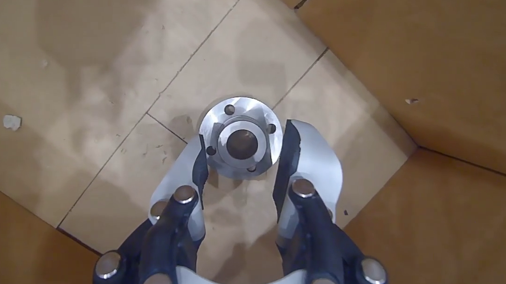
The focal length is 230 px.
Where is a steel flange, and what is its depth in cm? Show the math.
Position in the image: (241, 143)
Edge pixels: (231, 98), (253, 177)
Size in the image = sqrt((253 - 231)**2 + (177 - 98)**2) = 82 px
Actual size ~ 5.3 cm
Distance = focal length * actual size / size in the image = 230 * 5.3 / 82 = 14.9 cm
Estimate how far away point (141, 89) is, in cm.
14.2
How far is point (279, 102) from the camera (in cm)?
15.5
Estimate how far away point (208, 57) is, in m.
0.143
